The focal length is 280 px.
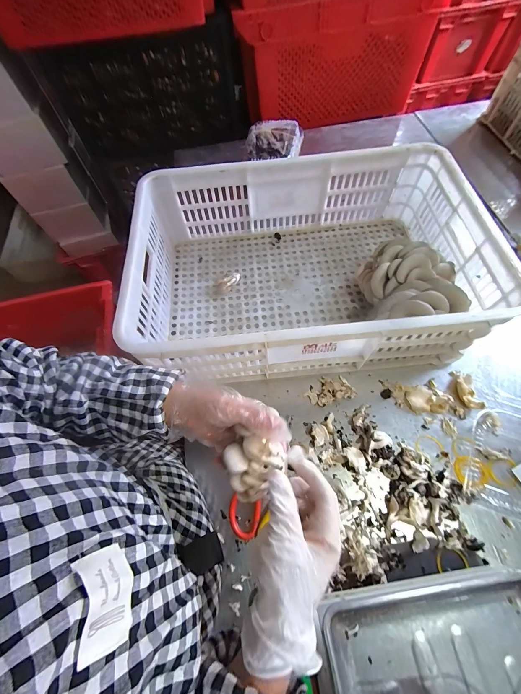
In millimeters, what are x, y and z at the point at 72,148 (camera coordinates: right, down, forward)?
(-943, -993, 1380)

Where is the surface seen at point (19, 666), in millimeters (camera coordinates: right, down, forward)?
(-104, 138, 117)

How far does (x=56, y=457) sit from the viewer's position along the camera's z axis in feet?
0.642

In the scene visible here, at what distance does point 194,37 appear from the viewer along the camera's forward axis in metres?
0.788

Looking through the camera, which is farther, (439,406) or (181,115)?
(181,115)

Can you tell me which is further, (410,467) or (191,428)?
(410,467)

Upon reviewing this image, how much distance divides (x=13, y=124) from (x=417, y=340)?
1.484 meters

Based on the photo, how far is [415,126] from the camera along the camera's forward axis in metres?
0.889

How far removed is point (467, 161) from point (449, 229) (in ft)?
1.599

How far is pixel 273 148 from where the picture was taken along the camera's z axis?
710mm

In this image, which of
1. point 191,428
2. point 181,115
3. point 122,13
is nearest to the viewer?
point 191,428

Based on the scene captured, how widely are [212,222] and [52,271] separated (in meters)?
1.685

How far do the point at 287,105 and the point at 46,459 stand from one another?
3.930 feet

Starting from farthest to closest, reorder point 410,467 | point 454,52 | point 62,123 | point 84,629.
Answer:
point 454,52 > point 62,123 > point 410,467 > point 84,629

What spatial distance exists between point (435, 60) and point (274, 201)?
1.796 metres

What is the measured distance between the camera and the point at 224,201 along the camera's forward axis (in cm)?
60.9

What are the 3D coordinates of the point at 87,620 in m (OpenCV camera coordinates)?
(-0.092, 0.146, 0.146)

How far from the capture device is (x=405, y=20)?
0.784 m

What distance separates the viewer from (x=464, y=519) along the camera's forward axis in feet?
1.383

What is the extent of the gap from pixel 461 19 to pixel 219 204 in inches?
73.31

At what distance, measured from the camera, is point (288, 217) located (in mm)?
657

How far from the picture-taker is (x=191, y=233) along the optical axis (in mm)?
684

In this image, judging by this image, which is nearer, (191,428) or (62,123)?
(191,428)
